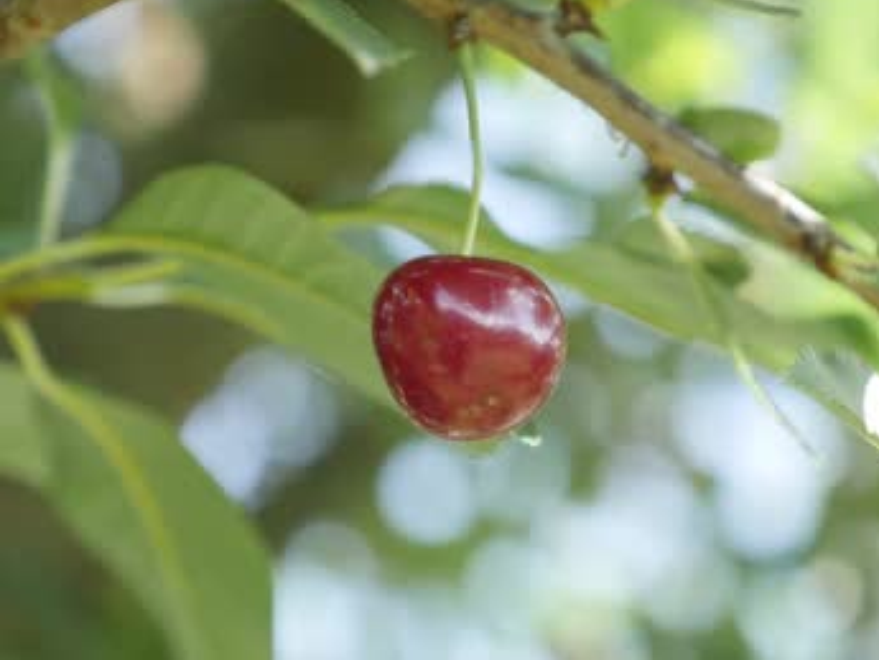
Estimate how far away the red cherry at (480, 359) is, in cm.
69.9
